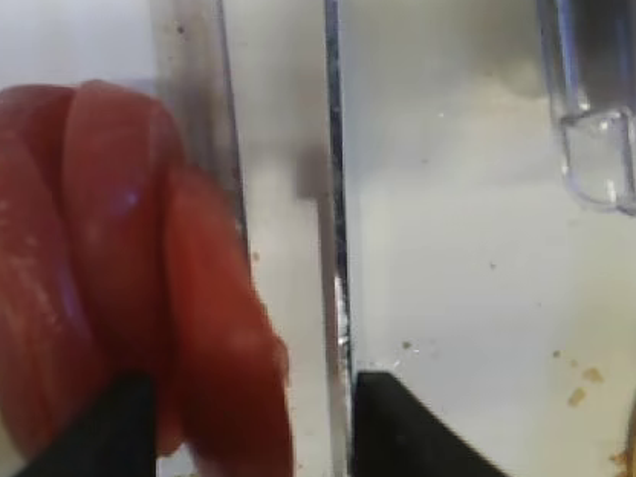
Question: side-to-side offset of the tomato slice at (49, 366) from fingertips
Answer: left 3.3 cm

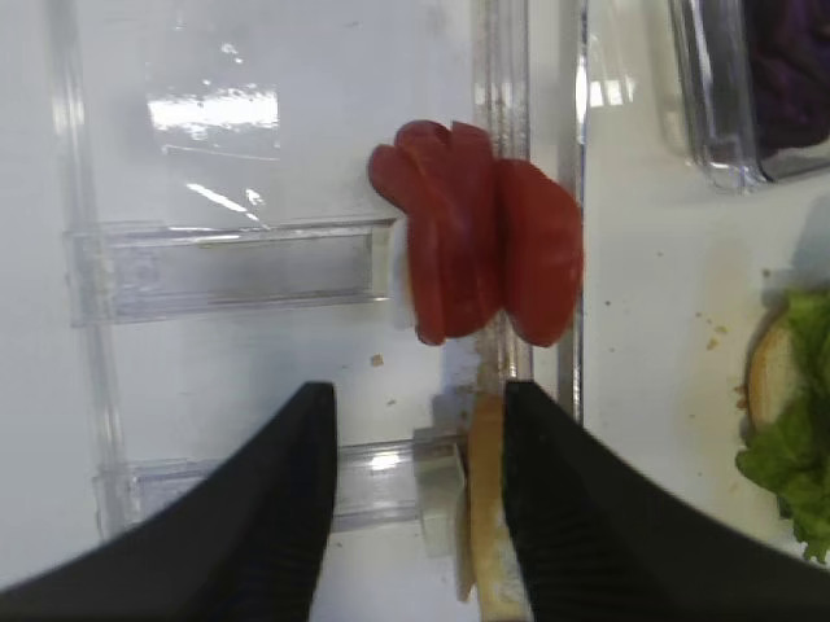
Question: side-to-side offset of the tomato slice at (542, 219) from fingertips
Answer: right 3.9 cm

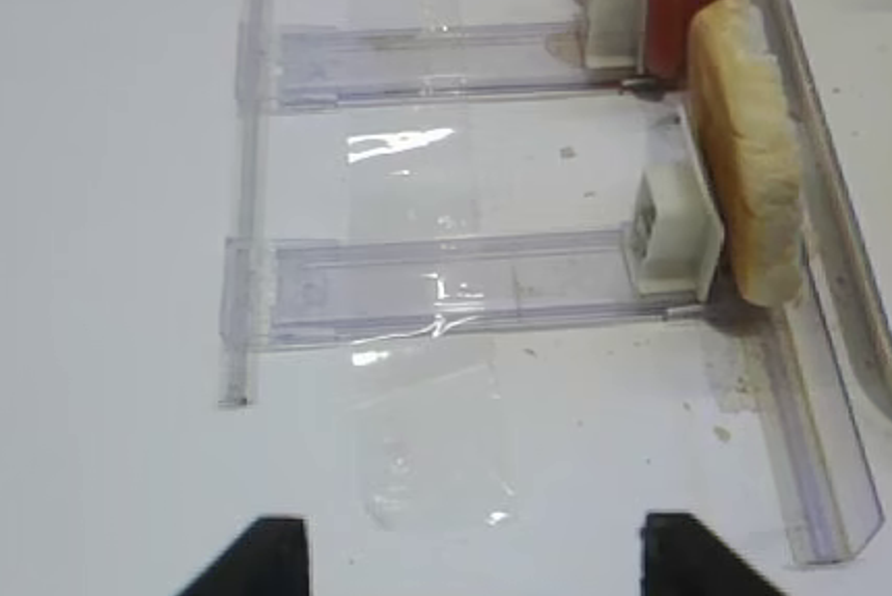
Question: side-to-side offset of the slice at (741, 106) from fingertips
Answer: right 7.0 cm

